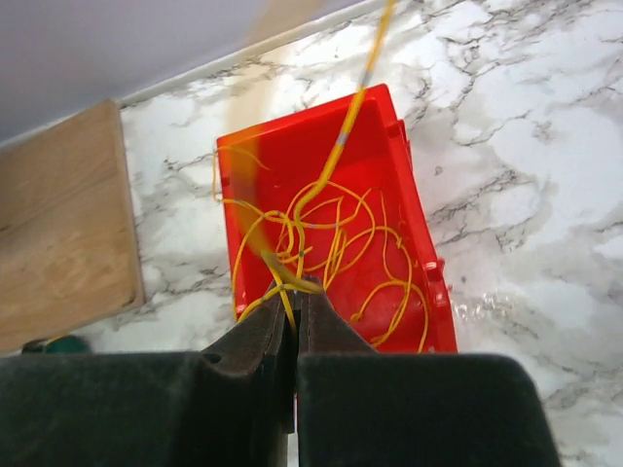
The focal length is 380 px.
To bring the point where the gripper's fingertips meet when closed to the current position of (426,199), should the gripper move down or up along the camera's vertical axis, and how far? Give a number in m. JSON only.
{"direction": "up", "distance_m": 0.047}

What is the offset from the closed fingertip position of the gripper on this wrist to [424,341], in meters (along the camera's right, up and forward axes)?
(0.075, -0.046, 0.087)

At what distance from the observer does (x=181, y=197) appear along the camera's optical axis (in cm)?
35.6

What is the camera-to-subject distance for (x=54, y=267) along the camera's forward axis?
14.31 inches

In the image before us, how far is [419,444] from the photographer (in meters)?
0.029

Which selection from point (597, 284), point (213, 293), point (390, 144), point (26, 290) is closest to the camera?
point (390, 144)

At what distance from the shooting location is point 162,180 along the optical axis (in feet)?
1.203

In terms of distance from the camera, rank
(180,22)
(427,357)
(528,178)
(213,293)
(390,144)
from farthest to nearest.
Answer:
1. (180,22)
2. (213,293)
3. (528,178)
4. (390,144)
5. (427,357)

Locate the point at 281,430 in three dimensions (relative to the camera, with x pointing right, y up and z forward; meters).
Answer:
(-0.006, -0.039, 0.075)

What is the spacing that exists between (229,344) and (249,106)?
1.030 ft

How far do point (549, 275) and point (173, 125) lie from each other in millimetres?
351

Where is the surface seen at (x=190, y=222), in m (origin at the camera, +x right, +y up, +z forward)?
(-0.112, 0.012, 0.347)

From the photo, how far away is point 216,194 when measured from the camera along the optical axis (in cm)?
34.6

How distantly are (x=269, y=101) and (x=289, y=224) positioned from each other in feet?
0.425

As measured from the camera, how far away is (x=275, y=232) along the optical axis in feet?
0.939

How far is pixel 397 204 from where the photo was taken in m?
0.290

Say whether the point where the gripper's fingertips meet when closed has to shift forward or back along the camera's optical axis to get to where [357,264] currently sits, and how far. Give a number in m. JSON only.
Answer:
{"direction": "forward", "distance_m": 0.140}

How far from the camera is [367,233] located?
11.54 inches

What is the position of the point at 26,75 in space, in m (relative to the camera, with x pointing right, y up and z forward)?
(-0.279, 0.156, 0.367)

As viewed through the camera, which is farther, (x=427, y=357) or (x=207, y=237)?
(x=207, y=237)

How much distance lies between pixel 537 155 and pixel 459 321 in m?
0.134

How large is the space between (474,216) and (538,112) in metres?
0.093

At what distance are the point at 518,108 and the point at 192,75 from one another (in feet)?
0.998

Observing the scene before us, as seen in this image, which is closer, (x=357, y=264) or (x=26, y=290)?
(x=357, y=264)

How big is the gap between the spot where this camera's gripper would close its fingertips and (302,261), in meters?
0.143

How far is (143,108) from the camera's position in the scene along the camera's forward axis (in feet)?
1.298
